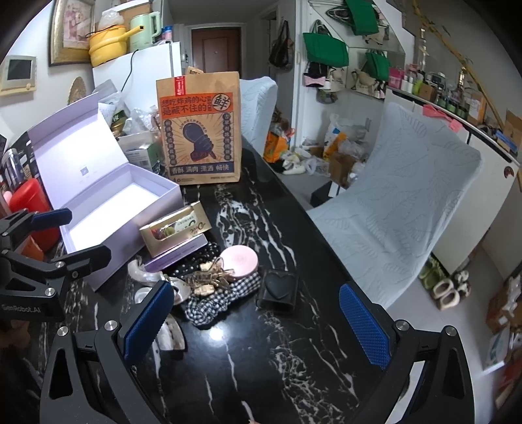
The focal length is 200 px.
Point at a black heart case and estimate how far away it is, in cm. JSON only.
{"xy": [278, 290], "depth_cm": 20.8}
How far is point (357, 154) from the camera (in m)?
1.62
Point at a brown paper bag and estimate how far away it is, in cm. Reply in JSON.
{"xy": [200, 106], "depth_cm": 31.1}
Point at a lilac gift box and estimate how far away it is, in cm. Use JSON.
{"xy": [113, 198], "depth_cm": 39.0}
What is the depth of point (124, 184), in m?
0.41
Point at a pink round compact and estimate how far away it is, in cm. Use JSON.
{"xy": [238, 258], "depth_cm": 25.4}
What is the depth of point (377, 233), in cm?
63.8
